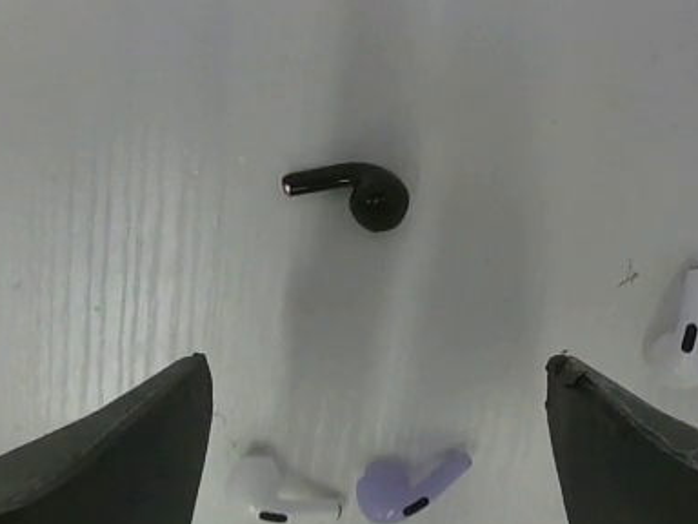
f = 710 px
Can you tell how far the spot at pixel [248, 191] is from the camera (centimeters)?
19.1 centimeters
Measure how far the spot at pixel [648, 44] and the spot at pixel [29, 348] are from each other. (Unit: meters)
0.185 meters
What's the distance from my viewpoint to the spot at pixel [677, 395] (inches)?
7.7 inches
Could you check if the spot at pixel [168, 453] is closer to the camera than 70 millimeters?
No
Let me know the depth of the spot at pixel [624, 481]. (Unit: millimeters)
100 millimeters
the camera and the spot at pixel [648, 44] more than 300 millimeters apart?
No
